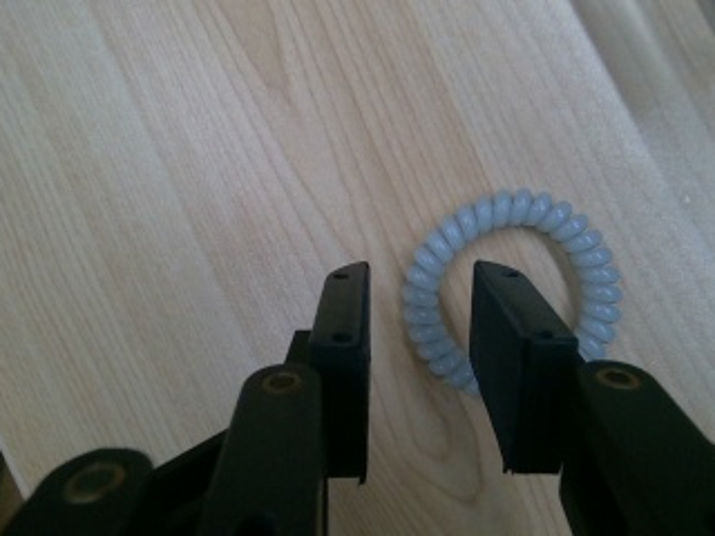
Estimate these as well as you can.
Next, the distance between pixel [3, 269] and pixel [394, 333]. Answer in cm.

11.1

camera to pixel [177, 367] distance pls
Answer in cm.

13.5

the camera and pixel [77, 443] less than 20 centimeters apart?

Yes

